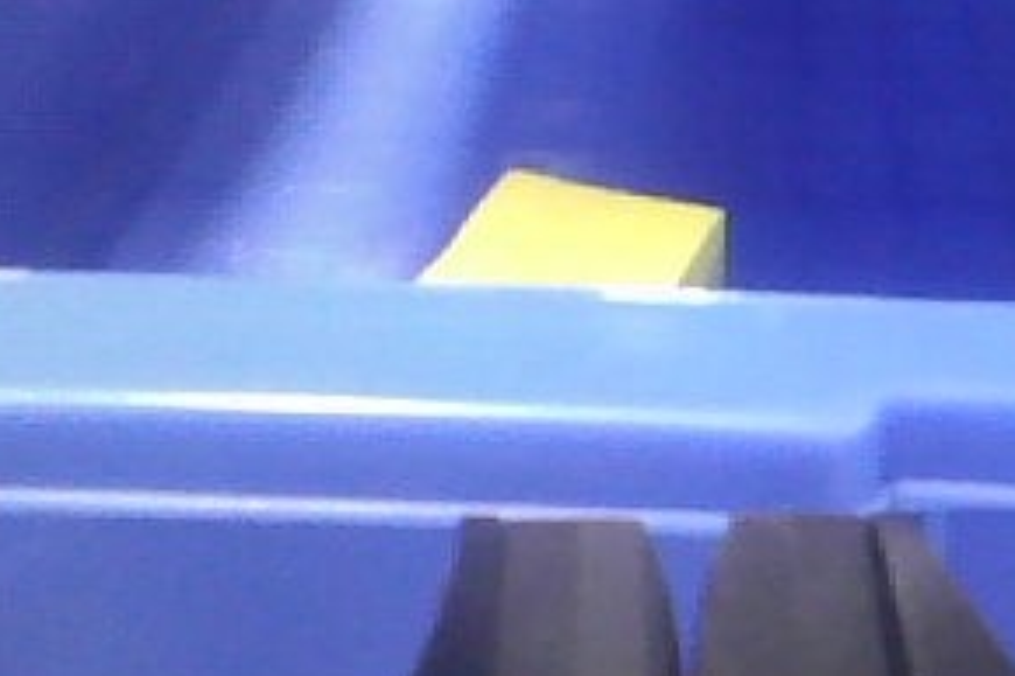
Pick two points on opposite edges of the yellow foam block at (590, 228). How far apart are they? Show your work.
Physical span ≈ 6.4 cm
Endpoints: (461, 225), (730, 232)
Apparent span = √((730 - 461)² + (232 - 225)²) = 269 px
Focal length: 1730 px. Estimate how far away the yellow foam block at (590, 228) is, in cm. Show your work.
Depth = focal length · physical span / apparent span = 1730 · 6.4 / 269 = 41.2 cm
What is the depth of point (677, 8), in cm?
63.6
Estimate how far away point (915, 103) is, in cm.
57.2
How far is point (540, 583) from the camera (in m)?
0.099
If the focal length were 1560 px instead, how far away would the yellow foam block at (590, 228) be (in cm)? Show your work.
Depth = focal length · physical span / apparent span = 1560 · 6.4 / 269 = 37.1 cm
